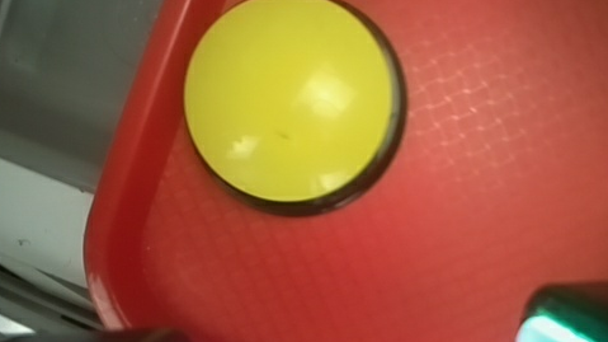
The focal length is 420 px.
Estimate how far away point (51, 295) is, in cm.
18.5
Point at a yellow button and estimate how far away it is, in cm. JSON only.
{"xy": [295, 94], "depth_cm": 13.3}
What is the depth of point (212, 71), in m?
0.135
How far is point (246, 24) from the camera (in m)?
0.134
